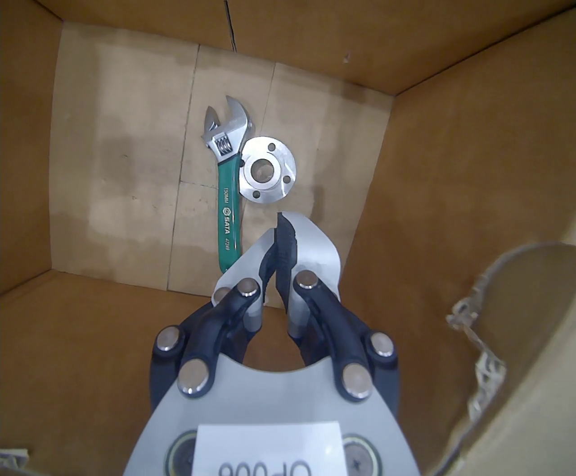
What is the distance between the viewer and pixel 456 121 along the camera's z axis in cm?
11.7

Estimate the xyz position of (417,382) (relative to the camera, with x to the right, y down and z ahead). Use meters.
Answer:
(0.075, 0.082, 0.114)

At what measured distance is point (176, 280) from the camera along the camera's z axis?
0.708 ft

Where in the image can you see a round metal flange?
(267, 170)

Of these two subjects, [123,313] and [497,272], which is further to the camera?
[123,313]

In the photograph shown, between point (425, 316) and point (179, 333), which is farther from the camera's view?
point (425, 316)

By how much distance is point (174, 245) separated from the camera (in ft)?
0.677

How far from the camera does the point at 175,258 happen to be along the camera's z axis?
0.689ft

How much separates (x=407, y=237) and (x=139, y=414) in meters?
0.192

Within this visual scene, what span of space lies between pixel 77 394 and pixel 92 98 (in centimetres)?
21.2

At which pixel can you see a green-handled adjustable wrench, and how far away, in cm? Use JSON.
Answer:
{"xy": [227, 212], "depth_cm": 18.8}

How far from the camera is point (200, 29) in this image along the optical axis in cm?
14.2

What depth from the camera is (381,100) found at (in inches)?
7.24

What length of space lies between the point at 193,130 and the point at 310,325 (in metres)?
0.178

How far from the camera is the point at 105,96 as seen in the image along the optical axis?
16.7 centimetres

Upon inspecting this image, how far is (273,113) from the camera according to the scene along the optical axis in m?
0.181

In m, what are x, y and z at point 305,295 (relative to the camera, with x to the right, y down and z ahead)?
(0.009, 0.024, 0.084)

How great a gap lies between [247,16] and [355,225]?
0.180 metres

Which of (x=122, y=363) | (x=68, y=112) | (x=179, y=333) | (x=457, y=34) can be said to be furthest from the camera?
(x=68, y=112)
